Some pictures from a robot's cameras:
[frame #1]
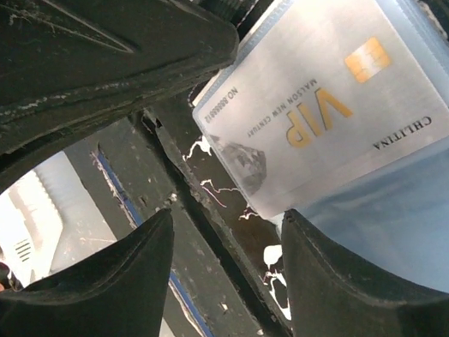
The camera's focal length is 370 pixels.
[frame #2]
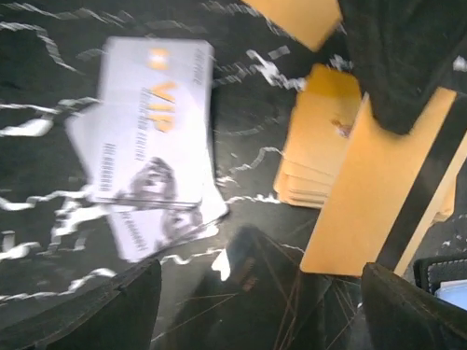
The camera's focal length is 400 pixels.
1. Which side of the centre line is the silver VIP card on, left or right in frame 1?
right
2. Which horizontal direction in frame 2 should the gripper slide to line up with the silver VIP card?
left
